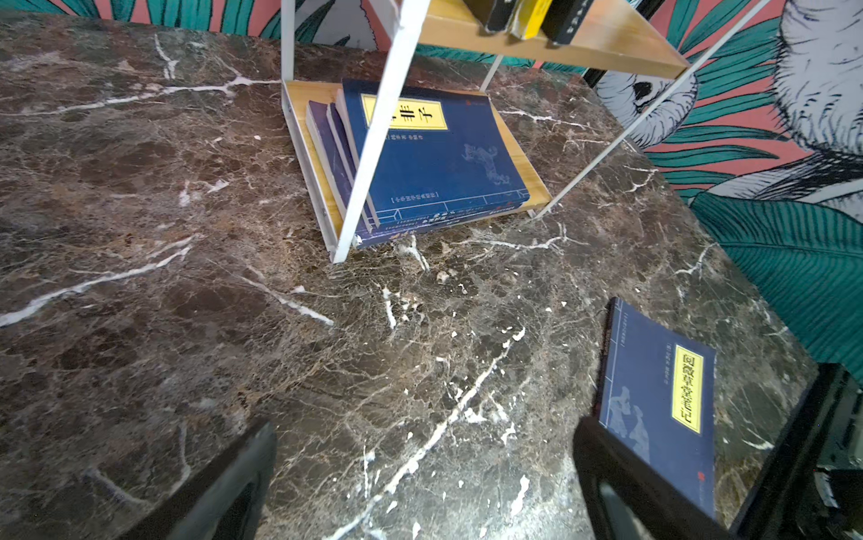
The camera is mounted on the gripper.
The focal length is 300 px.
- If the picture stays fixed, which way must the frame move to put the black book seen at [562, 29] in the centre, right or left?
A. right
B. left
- A. right
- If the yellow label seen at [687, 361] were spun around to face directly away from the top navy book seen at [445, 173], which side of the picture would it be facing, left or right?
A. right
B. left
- A. right
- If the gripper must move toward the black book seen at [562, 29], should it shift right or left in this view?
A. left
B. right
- B. right
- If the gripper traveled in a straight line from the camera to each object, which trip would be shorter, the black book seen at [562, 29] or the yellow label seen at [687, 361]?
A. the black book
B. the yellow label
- A. the black book
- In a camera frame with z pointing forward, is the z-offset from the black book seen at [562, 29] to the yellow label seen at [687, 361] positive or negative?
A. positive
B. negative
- A. positive
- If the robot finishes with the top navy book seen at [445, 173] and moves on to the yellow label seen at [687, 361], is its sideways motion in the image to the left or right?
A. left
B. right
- B. right
